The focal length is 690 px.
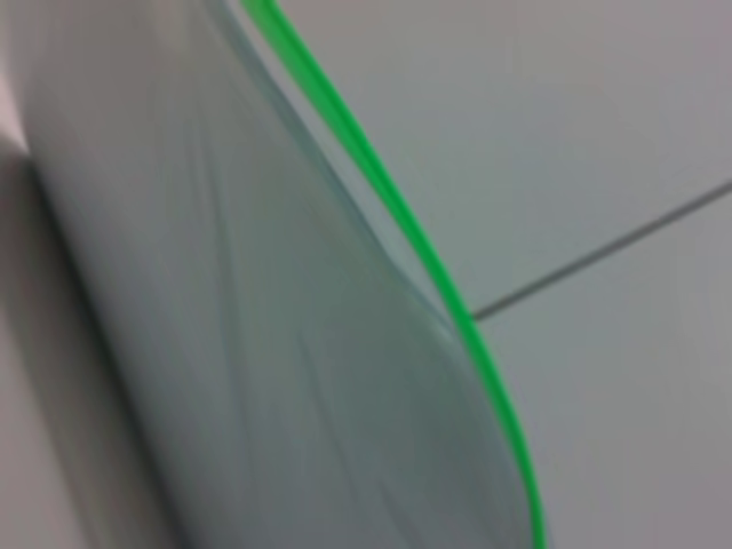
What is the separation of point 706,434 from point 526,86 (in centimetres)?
21.9

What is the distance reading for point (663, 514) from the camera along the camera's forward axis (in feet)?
1.244

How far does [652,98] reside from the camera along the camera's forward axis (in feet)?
1.326

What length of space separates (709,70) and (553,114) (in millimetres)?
99

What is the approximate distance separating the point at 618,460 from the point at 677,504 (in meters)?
0.041

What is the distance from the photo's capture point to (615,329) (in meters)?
0.388

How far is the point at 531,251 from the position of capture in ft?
1.266

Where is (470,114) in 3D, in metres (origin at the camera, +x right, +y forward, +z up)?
(0.055, 0.393, 0.091)

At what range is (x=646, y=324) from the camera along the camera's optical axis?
1.280ft

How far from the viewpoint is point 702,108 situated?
0.406 metres

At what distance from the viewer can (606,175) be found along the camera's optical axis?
0.396 meters

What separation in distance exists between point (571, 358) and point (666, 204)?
0.105 meters

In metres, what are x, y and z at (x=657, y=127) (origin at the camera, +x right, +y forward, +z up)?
(0.163, 0.402, 0.086)

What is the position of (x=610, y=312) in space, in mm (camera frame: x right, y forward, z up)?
(132, 388, -20)

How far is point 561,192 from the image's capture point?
0.392m

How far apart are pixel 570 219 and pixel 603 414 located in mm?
109

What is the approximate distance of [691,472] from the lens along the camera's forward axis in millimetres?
383

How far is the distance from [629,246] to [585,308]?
1.76 inches
